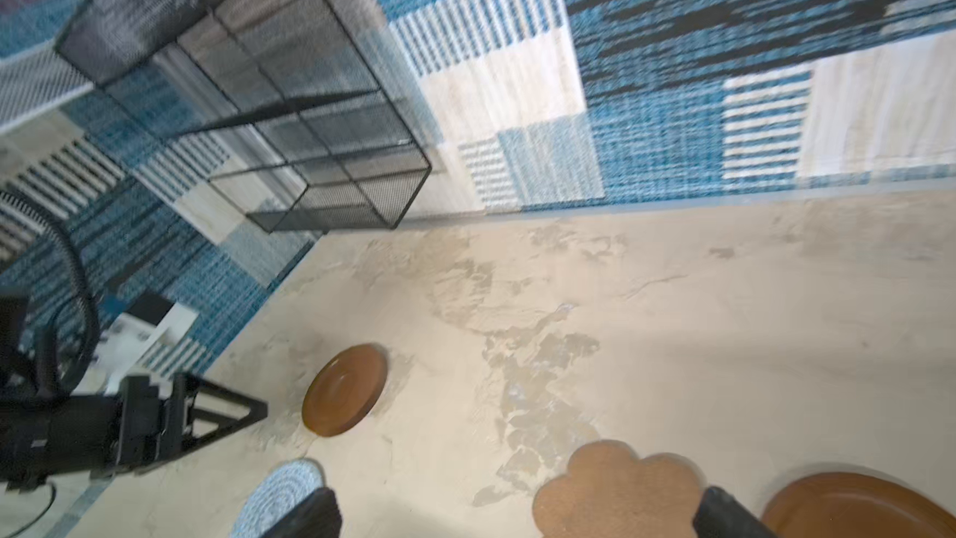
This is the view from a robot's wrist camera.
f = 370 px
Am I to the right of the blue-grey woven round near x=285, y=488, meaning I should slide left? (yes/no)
yes
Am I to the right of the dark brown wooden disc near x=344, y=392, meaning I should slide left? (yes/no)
yes
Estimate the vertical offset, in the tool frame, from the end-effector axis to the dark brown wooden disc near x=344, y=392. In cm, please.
19.5 cm down
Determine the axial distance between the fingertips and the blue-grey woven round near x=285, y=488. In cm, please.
20.2 cm
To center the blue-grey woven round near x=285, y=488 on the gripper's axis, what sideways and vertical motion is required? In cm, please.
23.9 cm left, 24.7 cm down
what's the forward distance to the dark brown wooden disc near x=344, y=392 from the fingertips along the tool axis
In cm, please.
28.1 cm
